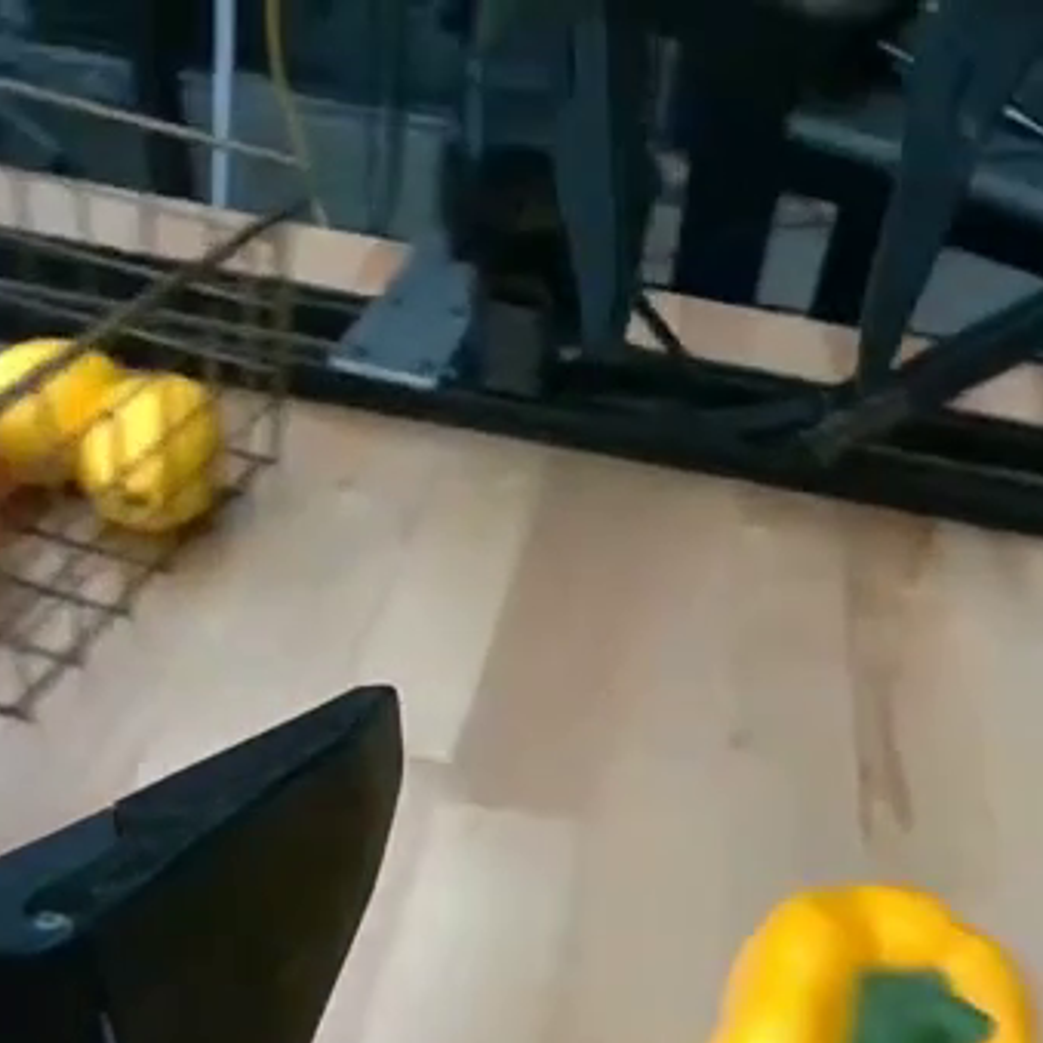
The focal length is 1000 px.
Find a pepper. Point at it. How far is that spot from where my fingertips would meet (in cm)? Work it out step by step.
Where the fingertips would meet: at (756, 738), depth ≈ 11.0 cm
Pepper: at (869, 995), depth ≈ 21.8 cm
Ahead = object depth - fingertip depth = 21.8 - 11.0 = 10.8 cm
Right of the fingertips ≈ 3.5 cm
Down from the fingertips ≈ 7.5 cm
Straight-line distance = sqrt(ahead^2 + right^2 + down^2) = sqrt(10.8^2 + 3.5^2 + 7.5^2) = 13.6 cm
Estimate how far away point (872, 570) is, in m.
0.45
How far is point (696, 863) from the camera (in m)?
0.32
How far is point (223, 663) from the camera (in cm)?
34.9
